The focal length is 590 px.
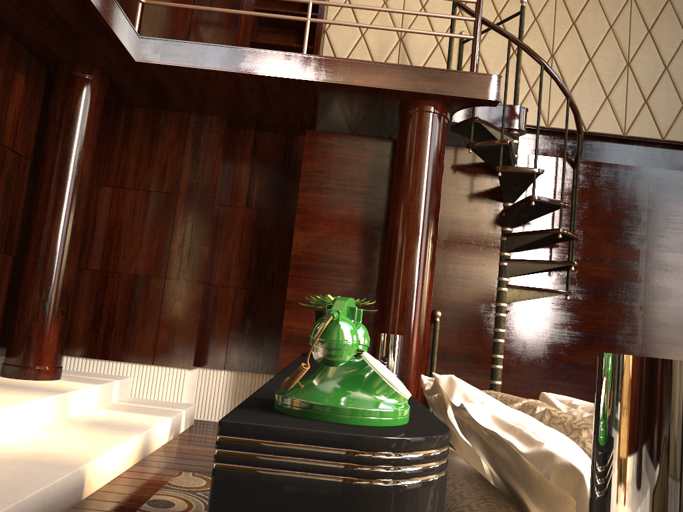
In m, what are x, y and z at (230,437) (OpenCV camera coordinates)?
(-0.10, 0.17, 0.54)

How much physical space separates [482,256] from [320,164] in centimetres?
124

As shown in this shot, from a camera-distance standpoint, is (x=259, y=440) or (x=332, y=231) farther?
(x=332, y=231)

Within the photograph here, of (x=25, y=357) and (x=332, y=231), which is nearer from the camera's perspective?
(x=25, y=357)

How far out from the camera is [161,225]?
13.8 feet

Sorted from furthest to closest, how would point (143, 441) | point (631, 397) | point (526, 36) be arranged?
point (526, 36)
point (143, 441)
point (631, 397)

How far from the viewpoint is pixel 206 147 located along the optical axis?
169 inches

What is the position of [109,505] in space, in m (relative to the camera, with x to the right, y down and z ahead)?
(-0.89, 0.95, 2.26)

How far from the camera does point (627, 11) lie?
4.73 metres

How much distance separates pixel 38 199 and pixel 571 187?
3385 mm

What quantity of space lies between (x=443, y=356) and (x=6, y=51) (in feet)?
10.4

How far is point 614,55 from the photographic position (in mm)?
4683

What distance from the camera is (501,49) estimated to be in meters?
4.68

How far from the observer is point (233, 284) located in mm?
4414

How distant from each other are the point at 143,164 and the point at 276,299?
1.37m

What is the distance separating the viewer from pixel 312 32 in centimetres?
470

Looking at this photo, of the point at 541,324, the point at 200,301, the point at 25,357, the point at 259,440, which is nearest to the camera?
the point at 259,440

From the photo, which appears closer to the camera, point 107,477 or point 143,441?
point 107,477

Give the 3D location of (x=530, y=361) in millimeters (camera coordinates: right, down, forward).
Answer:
(1223, 680, 3826)

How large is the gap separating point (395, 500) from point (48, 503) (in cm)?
187

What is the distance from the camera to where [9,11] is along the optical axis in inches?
121

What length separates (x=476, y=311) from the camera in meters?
3.86

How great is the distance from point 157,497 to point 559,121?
12.7 ft
